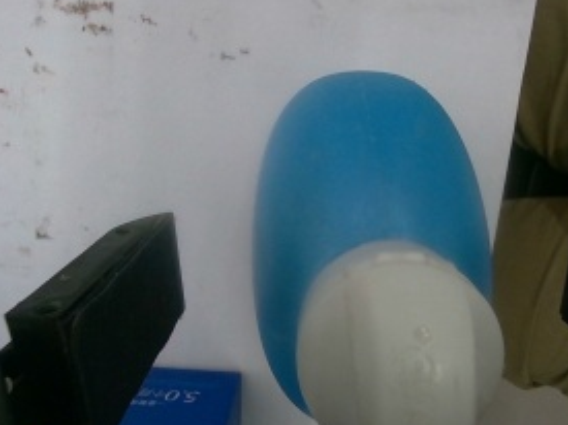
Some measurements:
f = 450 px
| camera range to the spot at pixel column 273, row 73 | 0.241 meters |
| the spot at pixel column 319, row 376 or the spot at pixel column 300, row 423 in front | the spot at pixel column 319, row 376 |
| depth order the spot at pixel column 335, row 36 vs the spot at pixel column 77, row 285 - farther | the spot at pixel column 335, row 36 |
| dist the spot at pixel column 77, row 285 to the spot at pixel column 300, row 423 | 0.239 meters |
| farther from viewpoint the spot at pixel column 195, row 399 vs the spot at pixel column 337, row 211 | the spot at pixel column 195, row 399 |
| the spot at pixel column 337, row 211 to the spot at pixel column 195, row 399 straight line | 0.197 meters |
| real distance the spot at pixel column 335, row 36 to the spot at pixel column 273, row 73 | 0.039 meters |
